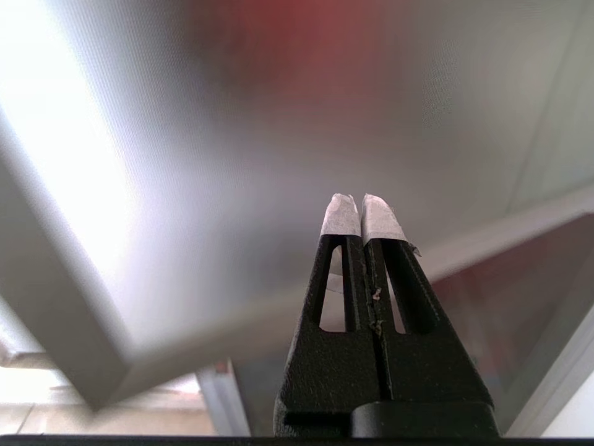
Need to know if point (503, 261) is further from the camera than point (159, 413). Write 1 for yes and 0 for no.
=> 0
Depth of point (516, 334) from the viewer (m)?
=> approximately 0.633 metres
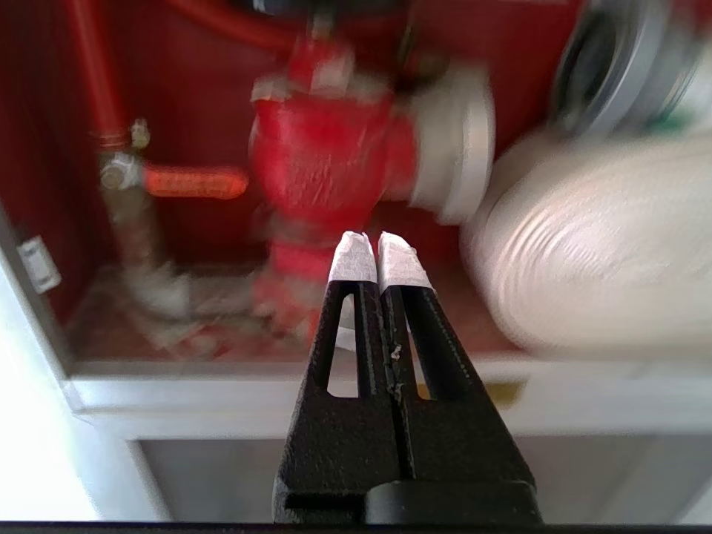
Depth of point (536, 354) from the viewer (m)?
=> approximately 0.403 metres
